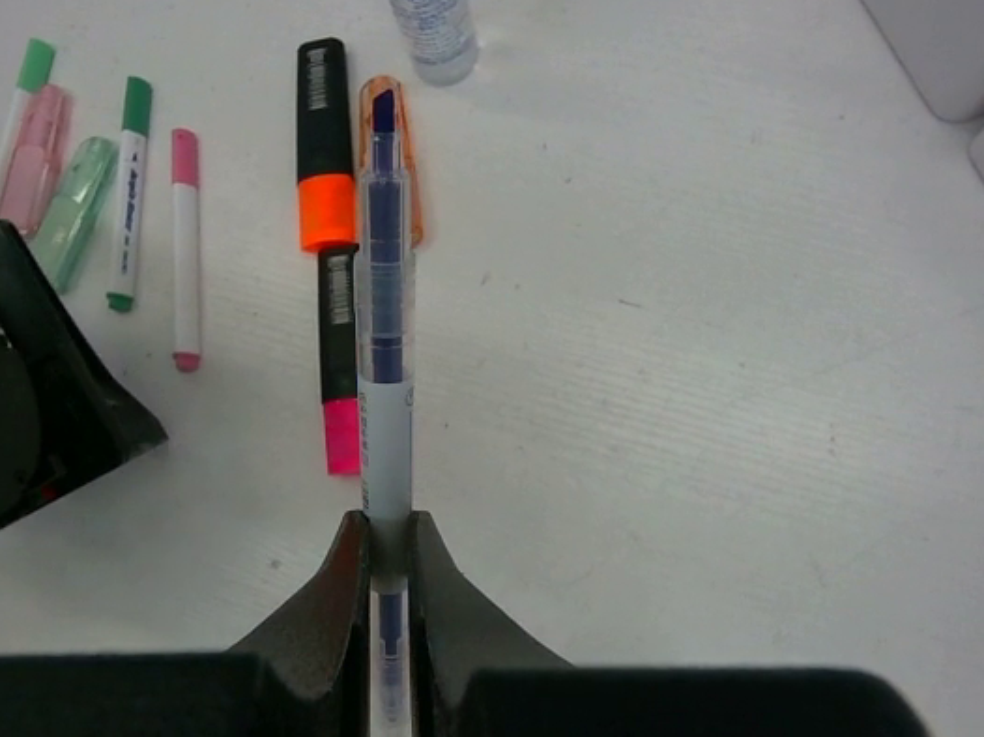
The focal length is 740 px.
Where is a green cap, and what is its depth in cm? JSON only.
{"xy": [137, 105], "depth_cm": 37.8}
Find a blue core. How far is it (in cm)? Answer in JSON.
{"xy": [380, 320], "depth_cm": 11.9}
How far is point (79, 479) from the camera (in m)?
0.273
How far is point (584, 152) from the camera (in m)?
0.327
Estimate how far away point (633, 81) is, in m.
0.325
